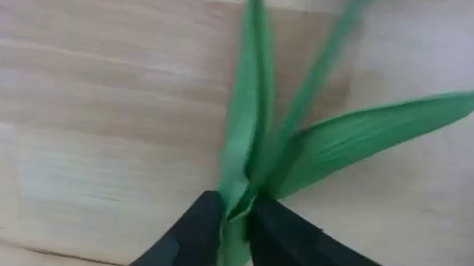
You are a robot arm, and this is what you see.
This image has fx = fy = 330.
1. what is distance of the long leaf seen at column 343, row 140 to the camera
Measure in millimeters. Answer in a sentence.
The z-distance from the camera to the long leaf seen at column 343, row 140 is 103 mm.
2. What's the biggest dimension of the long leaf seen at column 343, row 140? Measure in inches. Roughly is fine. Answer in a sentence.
Based on the photo, the length of the long leaf seen at column 343, row 140 is estimated at 2 in.
